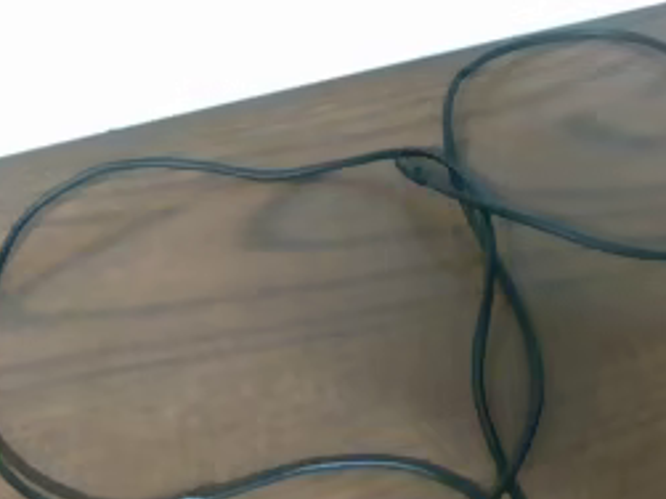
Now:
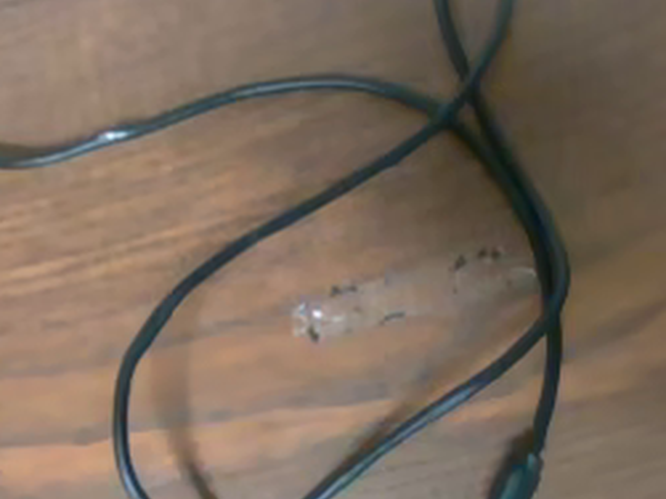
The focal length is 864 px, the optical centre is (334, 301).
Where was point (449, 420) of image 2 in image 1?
out of view
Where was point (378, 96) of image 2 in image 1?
[425, 478]
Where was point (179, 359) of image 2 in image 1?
out of view
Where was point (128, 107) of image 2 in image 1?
[205, 472]
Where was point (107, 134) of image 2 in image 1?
out of view
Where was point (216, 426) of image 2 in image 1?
out of view
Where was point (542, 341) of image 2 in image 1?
out of view
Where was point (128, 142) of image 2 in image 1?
out of view
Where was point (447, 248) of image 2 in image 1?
out of view
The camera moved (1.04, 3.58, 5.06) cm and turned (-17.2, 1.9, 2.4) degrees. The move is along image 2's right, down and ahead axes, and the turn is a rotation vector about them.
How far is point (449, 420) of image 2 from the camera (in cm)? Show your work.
In image 1: out of view, so can't triangulate
Depth by eye ≈ 27.8 cm
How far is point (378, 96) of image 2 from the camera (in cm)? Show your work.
In image 1: (425, 478)
Lens distortion: small
With the camera's turn undone = (425, 478) rotated by (17.2, -1.9, -2.4) degrees = (397, 213)
Parallax in y = 213 - 96 = 117 px
Pixels from centre = 213 - 301 = -88 px
Depth = (focal length · move down - pixels from centre · move ahead) / parallax = (864 · 3.58 - (-88) · 5.06) / 117 = (3093.12 - (-445.28)) / 117 = 3538.4 / 117 = 30.2 cm
